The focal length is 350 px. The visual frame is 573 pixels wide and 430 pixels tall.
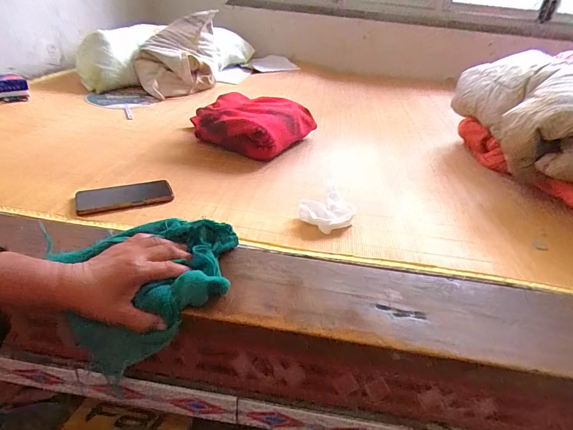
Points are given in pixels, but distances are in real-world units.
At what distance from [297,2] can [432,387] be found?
7.033 ft

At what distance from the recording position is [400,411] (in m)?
0.472

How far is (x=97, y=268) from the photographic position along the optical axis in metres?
0.387

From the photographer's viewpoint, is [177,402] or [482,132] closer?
[177,402]

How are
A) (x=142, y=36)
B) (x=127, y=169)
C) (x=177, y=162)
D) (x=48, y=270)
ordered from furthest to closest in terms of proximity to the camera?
(x=142, y=36) > (x=177, y=162) > (x=127, y=169) > (x=48, y=270)

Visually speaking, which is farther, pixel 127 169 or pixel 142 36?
pixel 142 36

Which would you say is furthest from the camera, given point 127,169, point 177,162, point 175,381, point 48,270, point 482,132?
point 482,132

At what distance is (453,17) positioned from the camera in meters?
2.031

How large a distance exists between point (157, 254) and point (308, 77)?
1.659m

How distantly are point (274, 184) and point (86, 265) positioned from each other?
16.44 inches

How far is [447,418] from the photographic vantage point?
46.9 centimetres

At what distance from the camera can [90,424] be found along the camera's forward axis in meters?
0.821

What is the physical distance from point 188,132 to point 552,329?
35.98 inches

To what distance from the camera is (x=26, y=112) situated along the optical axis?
3.412 ft

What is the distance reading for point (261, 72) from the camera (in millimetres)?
1880

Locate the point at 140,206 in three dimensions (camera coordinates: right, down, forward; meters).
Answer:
(-0.264, -0.016, 0.636)

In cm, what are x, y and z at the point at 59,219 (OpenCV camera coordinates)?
(-37.3, 0.7, 57.7)

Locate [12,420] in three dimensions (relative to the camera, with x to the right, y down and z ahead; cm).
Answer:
(-64.8, 48.7, 83.3)

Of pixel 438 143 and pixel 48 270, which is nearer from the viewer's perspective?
pixel 48 270

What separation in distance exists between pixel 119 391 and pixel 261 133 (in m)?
0.564

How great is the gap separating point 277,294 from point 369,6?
2.071m

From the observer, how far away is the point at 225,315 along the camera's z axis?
40.2 cm

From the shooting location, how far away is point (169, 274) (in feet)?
1.349
